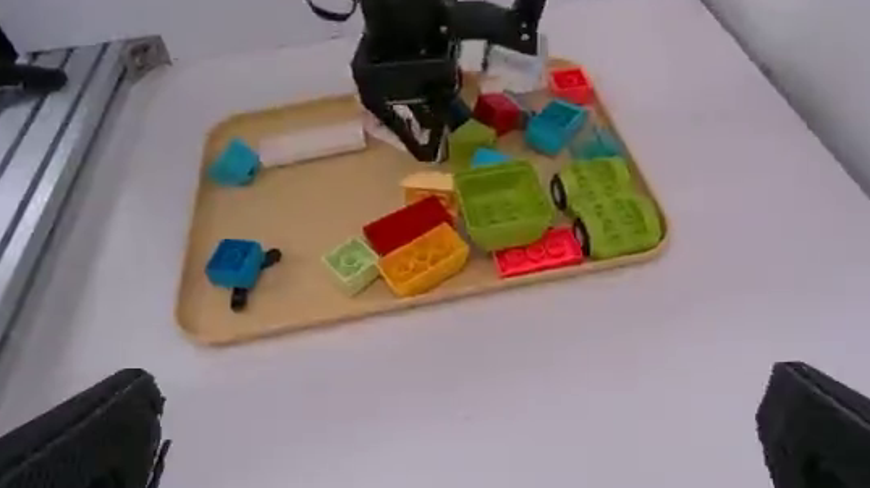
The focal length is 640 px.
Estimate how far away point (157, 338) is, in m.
0.465
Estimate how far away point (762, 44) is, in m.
0.668
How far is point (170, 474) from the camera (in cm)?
39.2
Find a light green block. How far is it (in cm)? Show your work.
Position in the image: (351, 262)
Edge pixels: (335, 278), (374, 252)
Span in the image = sqrt((374 - 335)**2 + (278 - 252)**2) = 47 px
Real span ~ 3.4 cm
Depth = focal length * real span / span in the image = 640 * 3.4 / 47 = 46.3 cm
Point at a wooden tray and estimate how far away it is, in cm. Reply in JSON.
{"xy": [301, 209], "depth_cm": 54.5}
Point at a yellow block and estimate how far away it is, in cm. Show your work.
Position in the image: (416, 267)
Edge pixels: (388, 283), (463, 240)
Span in the image = sqrt((463 - 388)**2 + (283 - 240)**2) = 86 px
Real span ~ 6.3 cm
Depth = focal length * real span / span in the image = 640 * 6.3 / 86 = 46.9 cm
